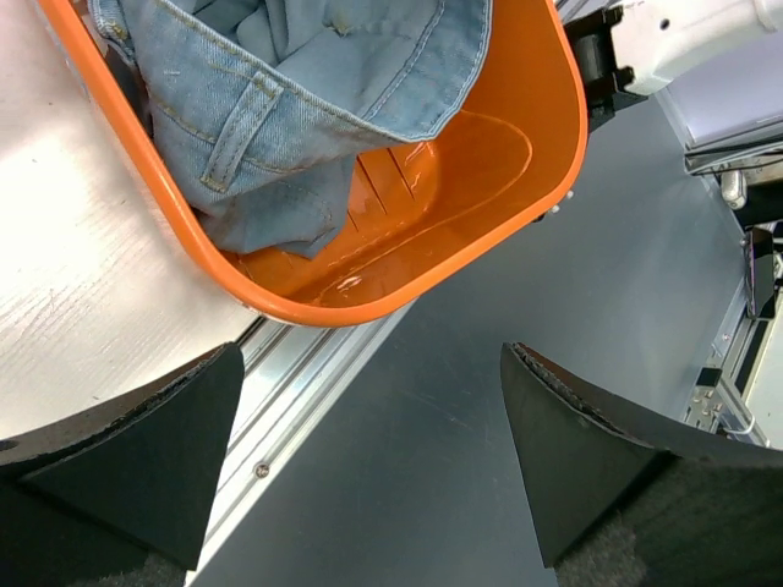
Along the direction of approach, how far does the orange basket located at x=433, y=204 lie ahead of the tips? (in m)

0.252 metres

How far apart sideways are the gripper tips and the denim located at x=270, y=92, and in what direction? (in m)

left: 0.045 metres

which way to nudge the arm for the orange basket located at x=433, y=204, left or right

right

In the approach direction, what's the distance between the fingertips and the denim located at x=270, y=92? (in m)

0.108 metres

